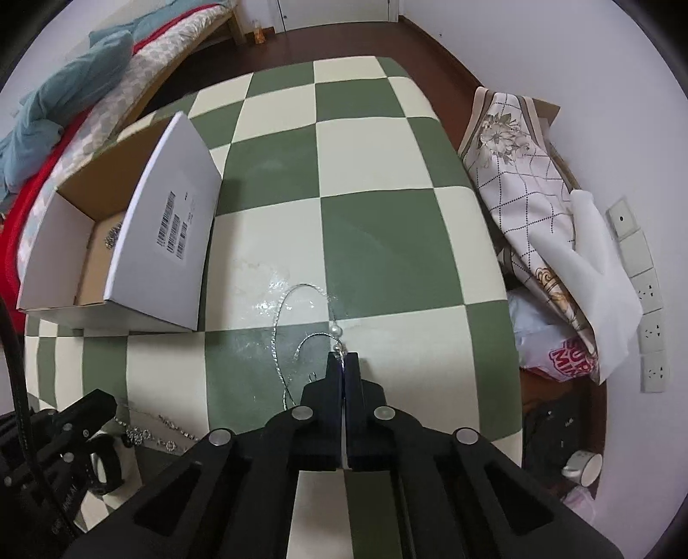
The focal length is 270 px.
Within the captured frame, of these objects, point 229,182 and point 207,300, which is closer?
point 207,300

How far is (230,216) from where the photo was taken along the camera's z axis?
166 millimetres

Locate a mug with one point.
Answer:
[585,468]

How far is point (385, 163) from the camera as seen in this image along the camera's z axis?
0.169m

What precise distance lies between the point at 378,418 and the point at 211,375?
0.106 metres

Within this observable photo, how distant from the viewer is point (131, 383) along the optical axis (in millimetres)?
136

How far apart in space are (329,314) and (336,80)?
0.240m

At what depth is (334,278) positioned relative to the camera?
14.7cm

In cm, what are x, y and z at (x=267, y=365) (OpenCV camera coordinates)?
(-4.1, 4.0, 13.6)

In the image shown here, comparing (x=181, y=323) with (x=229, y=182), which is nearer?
(x=181, y=323)

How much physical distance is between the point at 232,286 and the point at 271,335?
1.57 inches

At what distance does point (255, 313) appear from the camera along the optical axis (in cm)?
14.4

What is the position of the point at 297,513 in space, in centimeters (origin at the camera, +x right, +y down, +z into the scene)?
(-2.5, 12.5, 11.0)

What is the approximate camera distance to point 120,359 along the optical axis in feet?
0.464

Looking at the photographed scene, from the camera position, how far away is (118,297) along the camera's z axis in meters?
0.080

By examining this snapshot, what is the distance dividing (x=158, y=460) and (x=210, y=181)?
0.651ft

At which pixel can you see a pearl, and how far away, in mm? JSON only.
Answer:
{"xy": [336, 331], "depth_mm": 139}

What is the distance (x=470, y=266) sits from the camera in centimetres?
14.3
